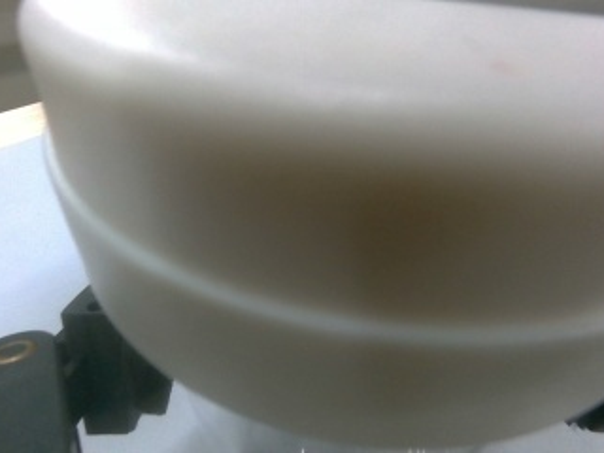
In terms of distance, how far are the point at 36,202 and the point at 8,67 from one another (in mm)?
1263

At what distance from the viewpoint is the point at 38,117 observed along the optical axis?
12.07 inches

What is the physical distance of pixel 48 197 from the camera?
19.7 centimetres

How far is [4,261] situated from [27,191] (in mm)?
49

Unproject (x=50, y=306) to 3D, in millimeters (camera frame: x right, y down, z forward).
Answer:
(-93, 30, 150)

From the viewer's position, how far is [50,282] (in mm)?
158

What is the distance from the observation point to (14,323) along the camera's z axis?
0.14 meters

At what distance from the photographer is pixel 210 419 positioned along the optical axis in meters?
0.10

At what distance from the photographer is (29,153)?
0.23 metres

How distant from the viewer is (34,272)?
6.36 inches

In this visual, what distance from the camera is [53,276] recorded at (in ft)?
0.53

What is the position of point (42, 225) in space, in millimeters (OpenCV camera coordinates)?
(-117, 0, 183)

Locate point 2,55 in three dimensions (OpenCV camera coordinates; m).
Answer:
(-0.830, -0.474, 1.125)

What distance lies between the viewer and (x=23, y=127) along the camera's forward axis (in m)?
0.29
